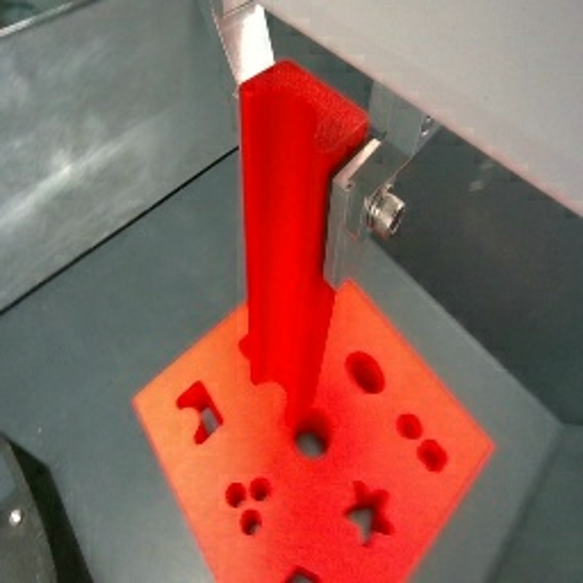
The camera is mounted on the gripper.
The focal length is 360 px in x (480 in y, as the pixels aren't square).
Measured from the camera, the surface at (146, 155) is 49.0 centimetres away.
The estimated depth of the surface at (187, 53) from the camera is 51.1 centimetres.
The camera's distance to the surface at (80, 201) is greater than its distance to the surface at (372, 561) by 18.5 centimetres.
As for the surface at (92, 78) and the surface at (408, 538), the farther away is the surface at (92, 78).
